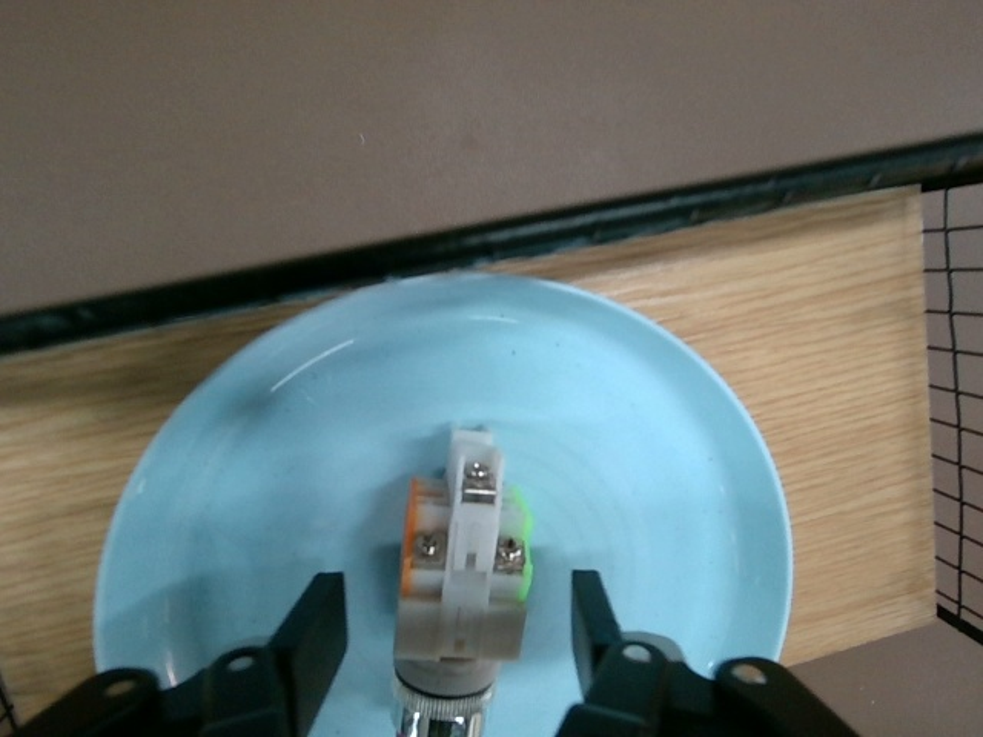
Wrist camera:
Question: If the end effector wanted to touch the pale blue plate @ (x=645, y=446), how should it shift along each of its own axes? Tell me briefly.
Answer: Move 2.1 inches right, 1.6 inches up and 0.6 inches forward.

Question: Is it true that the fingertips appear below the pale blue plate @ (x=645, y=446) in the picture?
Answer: Yes.

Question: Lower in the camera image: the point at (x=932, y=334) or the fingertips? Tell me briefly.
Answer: The fingertips are lower in the camera image.

